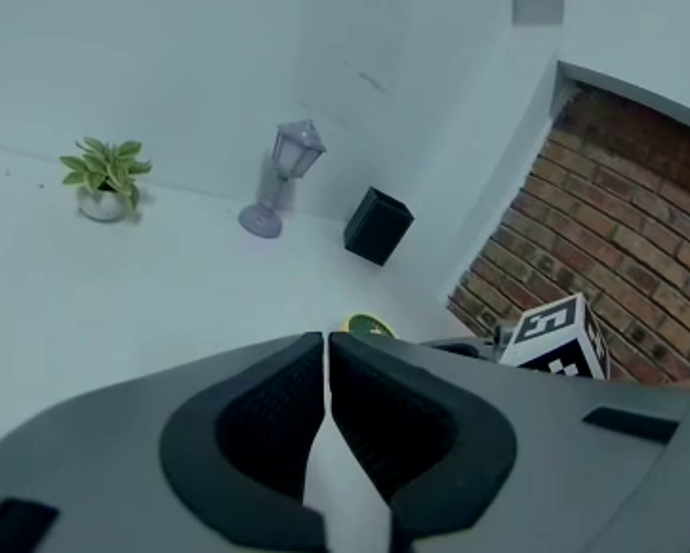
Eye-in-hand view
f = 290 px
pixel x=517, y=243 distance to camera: 81 cm
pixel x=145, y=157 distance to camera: 33 cm
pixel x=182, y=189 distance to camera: 40 cm
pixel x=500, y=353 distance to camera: 25 cm
